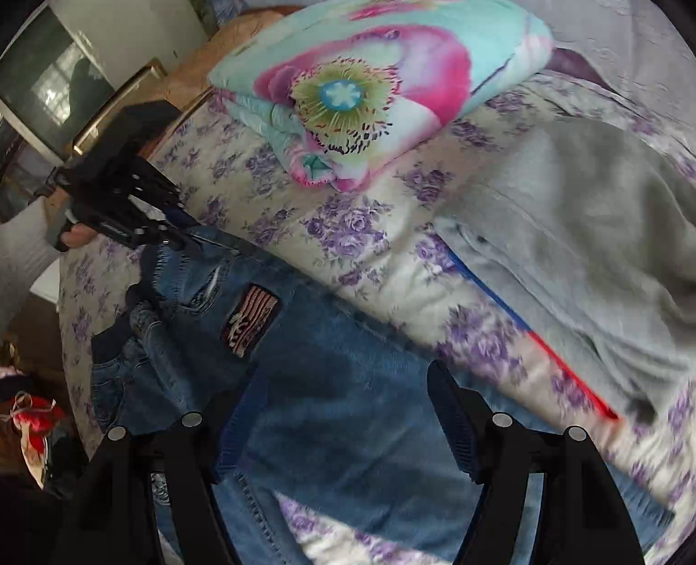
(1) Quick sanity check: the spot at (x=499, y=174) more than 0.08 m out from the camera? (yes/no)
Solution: Yes
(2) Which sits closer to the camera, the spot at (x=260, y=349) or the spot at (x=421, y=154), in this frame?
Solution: The spot at (x=260, y=349)
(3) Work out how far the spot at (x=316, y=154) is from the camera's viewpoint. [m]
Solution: ~0.262 m
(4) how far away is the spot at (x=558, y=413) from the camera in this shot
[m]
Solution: ~0.168 m
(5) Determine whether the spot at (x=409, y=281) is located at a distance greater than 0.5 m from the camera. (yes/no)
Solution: No
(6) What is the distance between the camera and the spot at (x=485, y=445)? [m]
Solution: ~0.064 m
